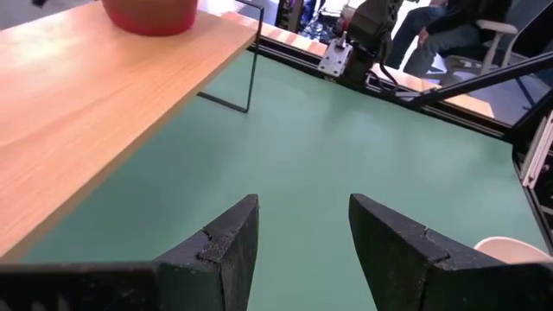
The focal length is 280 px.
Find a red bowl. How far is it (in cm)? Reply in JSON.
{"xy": [149, 17], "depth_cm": 30.6}
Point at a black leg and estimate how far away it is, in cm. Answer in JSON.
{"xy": [216, 98], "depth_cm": 52.0}
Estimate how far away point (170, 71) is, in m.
0.29
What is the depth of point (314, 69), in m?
0.64
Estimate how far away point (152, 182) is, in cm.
37.2
